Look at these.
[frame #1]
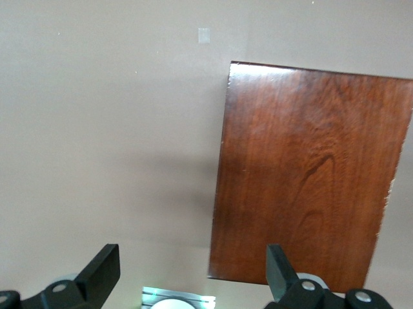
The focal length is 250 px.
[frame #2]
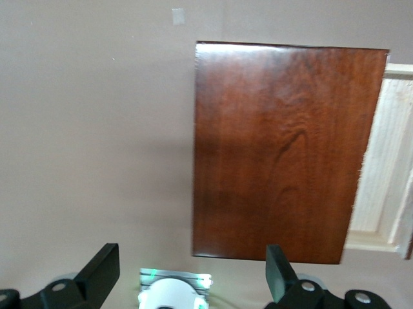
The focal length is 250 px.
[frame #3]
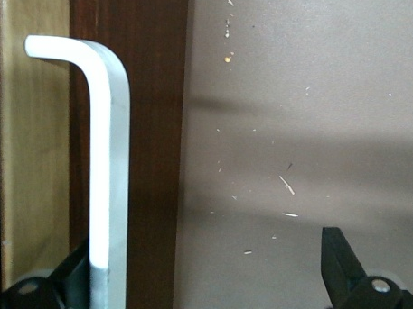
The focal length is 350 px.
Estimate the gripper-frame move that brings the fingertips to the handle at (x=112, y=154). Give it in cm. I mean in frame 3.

Approximately 3.2 centimetres to the left, 5.0 centimetres up and 4.5 centimetres back.

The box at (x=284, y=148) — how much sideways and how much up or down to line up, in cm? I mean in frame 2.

The offset is 12.2 centimetres to the right and 5.7 centimetres up.

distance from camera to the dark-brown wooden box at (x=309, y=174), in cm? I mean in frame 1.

Depth: 36.7 centimetres.

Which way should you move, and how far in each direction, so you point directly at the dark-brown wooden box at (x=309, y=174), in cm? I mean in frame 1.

15.9 centimetres to the right and 2.0 centimetres up, roughly.

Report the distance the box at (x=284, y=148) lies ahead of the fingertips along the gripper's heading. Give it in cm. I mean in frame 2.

21.2 centimetres more.

